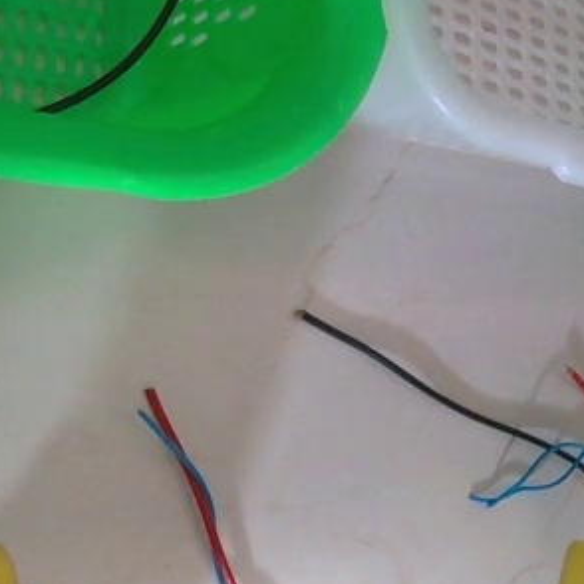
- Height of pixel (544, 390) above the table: 0.0 centimeters
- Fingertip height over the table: 17.0 centimeters
